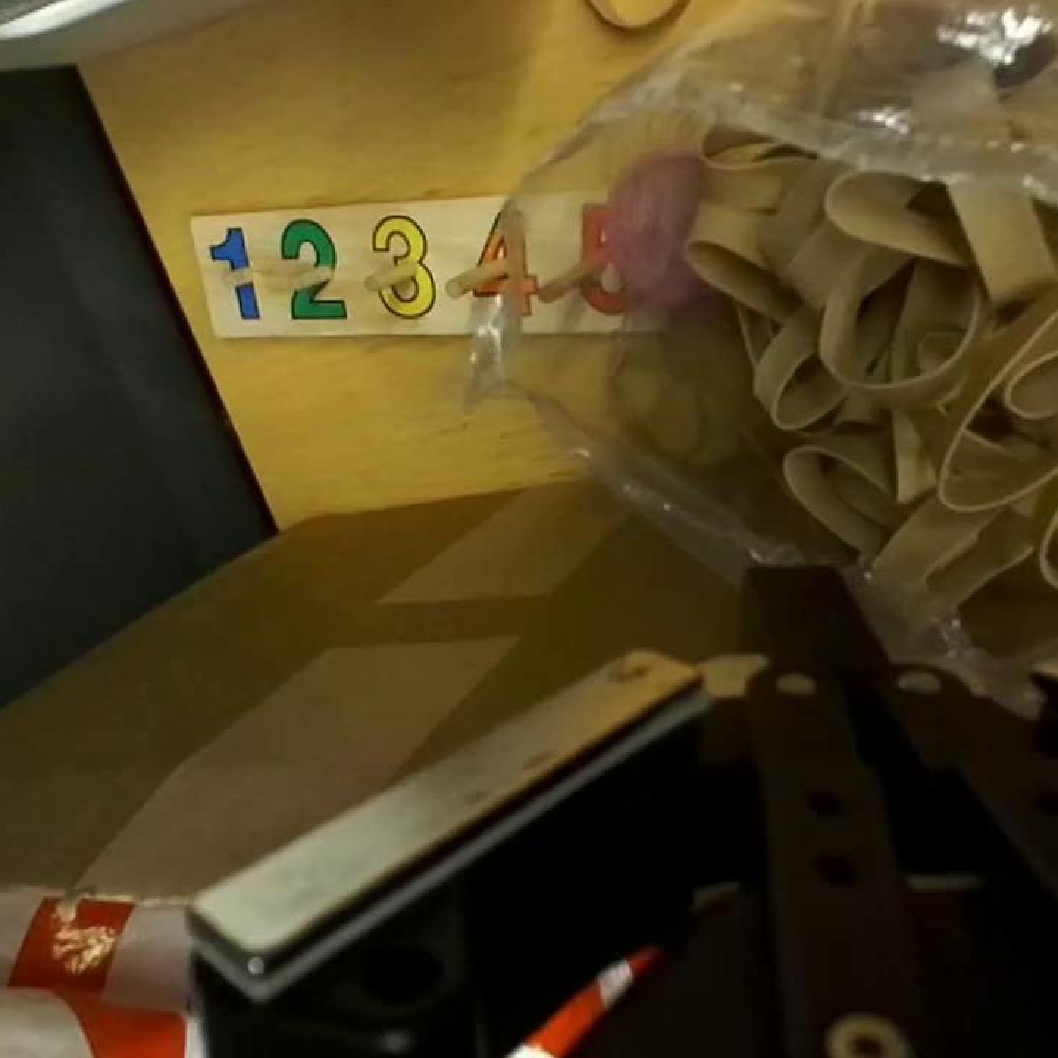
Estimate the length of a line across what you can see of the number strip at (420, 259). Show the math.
Real size ≈ 5.3 cm
Edges: (419, 203), (422, 334)
Apparent size = √((422 - 419)² + (334 - 203)²) = 131 px
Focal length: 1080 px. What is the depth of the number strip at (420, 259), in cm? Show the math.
Distance from the camera = focal length · real size / apparent size = 1080 · 5.3 / 131 = 43.7 cm
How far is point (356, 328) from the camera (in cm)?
47.0
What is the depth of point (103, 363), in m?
0.500
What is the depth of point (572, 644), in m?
0.297
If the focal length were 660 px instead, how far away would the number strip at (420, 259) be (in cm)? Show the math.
Distance from the camera = focal length · real size / apparent size = 660 · 5.3 / 131 = 26.7 cm
